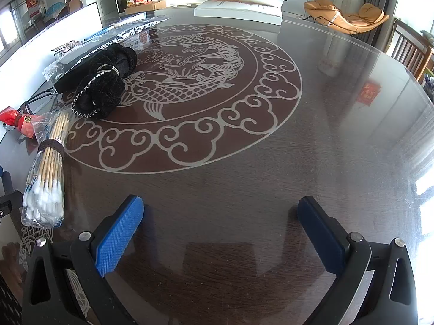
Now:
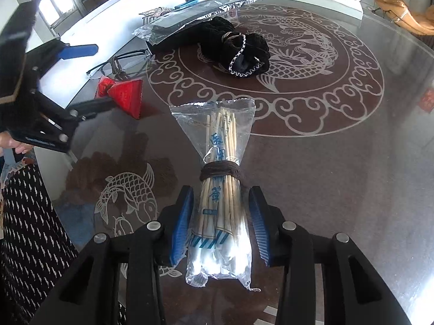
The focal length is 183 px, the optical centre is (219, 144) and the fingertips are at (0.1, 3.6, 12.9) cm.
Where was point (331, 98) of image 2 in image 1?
[228, 115]
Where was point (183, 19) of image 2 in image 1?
[81, 53]
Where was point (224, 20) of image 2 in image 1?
[120, 48]
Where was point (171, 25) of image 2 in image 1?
[70, 61]
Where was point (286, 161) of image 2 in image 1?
[169, 201]
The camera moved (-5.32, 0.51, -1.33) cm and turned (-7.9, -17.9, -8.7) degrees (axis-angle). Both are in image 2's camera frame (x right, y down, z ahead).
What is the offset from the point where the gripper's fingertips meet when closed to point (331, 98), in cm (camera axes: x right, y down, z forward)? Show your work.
Match in image 1: (228, 115)
Lens distortion: too large to triangulate
Depth by eye ~ 15.7 cm
Right of the camera ~ 11.4 cm
Down from the camera ~ -4.6 cm
From the fingertips = (right, down, depth) - fingertips = (11.4, -4.6, 15.7) - (0.1, 3.6, 12.9) = (11.3, -8.2, 2.8) cm
Between the fingers? no
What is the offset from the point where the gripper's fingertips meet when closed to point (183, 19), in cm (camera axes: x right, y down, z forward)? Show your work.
Match in image 1: (81, 53)
Lens distortion: too large to triangulate
Depth by eye ~ 20.9 cm
Right of the camera ~ -5.0 cm
Down from the camera ~ -17.5 cm
From the fingertips = (right, down, depth) - fingertips = (-5.0, -17.5, 20.9) - (0.1, 3.6, 12.9) = (-5.1, -21.1, 8.0) cm
Between the fingers? no
